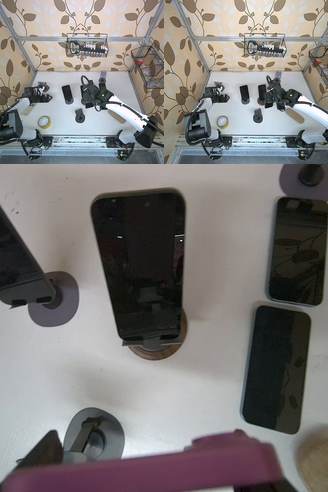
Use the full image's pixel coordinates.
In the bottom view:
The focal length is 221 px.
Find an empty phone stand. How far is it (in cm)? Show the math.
Position in the image: (93, 436)
Edge pixels: (65, 436), (123, 432)
Size in the image = √((123 − 65)² + (436 − 432)²) = 58 px
True size ≈ 8.3 cm
Distance from the camera = focal length × true size ÷ size in the image = 221 × 8.3 ÷ 58 = 31.6 cm
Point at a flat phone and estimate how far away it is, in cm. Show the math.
Position in the image: (297, 250)
Edge pixels: (293, 303), (303, 199)
Size in the image = √((303 − 293)² + (303 − 199)²) = 104 px
True size ≈ 14.6 cm
Distance from the camera = focal length × true size ÷ size in the image = 221 × 14.6 ÷ 104 = 31.0 cm
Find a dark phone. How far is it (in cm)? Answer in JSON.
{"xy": [140, 261], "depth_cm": 19.1}
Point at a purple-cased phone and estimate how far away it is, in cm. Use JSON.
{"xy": [140, 469], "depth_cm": 5.2}
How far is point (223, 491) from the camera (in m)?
0.28
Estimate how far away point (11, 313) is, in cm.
34.8
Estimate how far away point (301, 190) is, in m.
0.33
